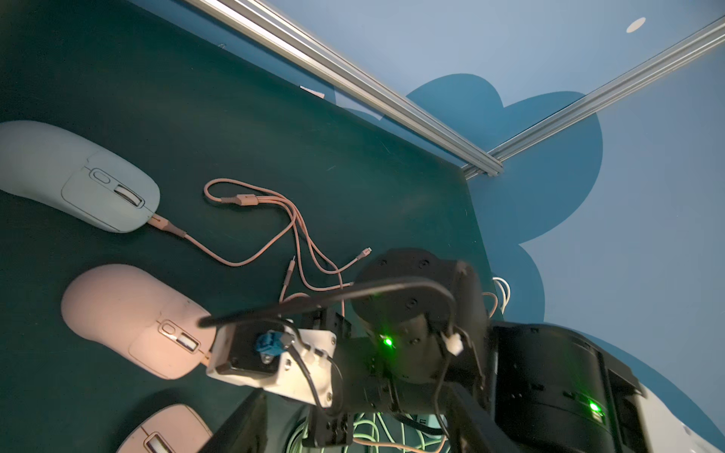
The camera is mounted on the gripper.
How much higher or lower than the tool line is the light blue mouse at (56, 168), as seen by the wrist camera? A rough figure will do.
Answer:
5 cm up
Determine the left-right offset of the pink mouse at (127, 312) from the fingertips. A rough figure will do.
Answer:
16 cm to the left
Forward distance along the gripper's axis, fingertips to the light blue mouse at (56, 168)? A rough figure will do.
Answer:
13 cm
Looking at the image, does the light blue mouse at (56, 168) sit to the right of the end effector?
Answer:
nope
